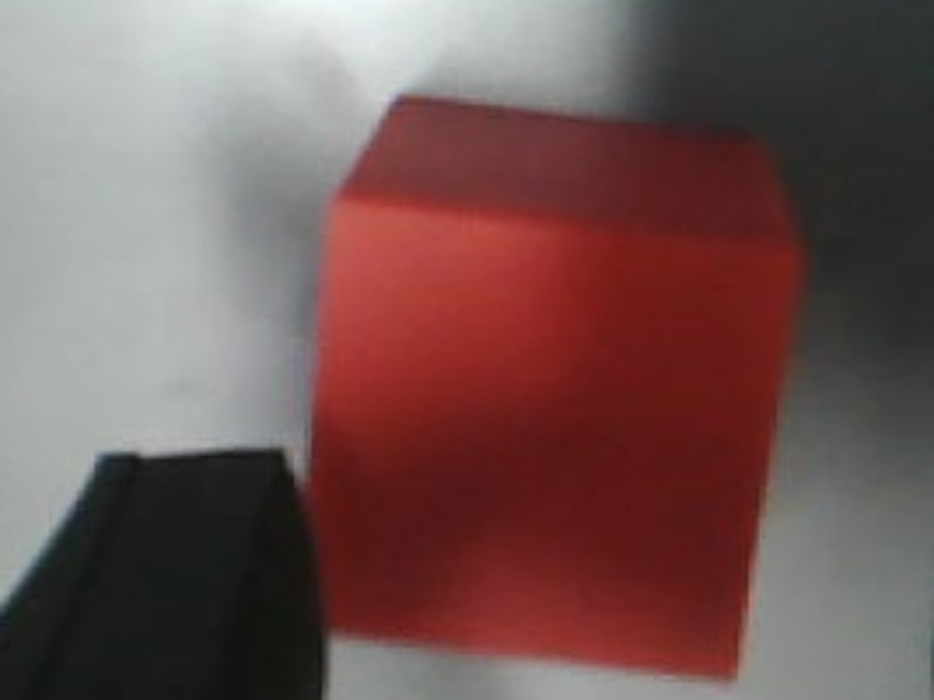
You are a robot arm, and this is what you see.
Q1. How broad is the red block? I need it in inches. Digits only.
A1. 1.3

